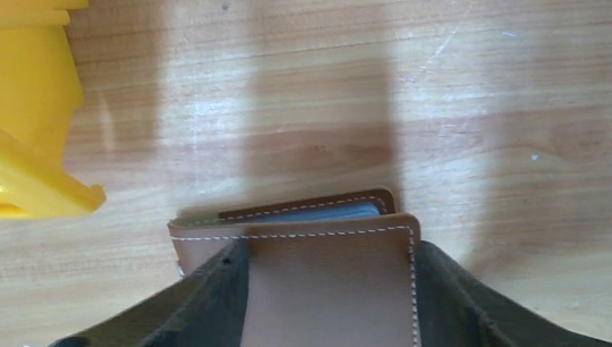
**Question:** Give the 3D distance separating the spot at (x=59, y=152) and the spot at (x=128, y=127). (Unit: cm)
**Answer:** ~2.8 cm.

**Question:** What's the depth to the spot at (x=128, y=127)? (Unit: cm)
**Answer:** ~15.7 cm.

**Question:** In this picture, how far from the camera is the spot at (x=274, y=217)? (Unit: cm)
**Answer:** ~16.5 cm.

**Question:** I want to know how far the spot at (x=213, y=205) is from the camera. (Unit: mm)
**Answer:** ~165 mm.

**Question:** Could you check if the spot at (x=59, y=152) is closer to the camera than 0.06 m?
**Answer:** No.

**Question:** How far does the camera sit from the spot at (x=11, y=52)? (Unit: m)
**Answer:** ~0.111 m.

